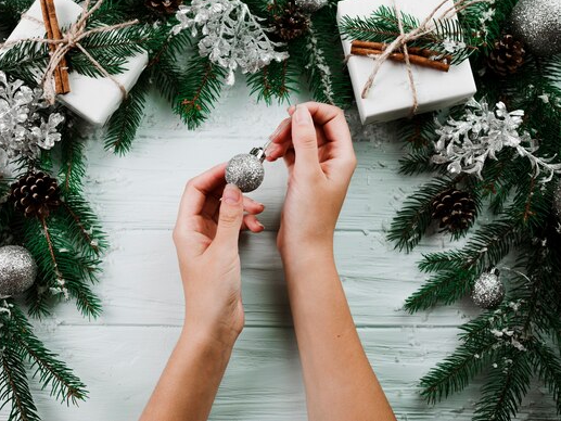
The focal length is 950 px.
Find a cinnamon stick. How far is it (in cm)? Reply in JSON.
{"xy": [403, 59], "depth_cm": 94.3}
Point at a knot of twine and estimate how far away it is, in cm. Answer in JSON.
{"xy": [74, 42], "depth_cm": 93.1}
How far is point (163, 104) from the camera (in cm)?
100.7
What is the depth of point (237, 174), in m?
0.882
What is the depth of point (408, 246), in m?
0.990
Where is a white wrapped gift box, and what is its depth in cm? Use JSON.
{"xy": [395, 73], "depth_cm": 94.8}
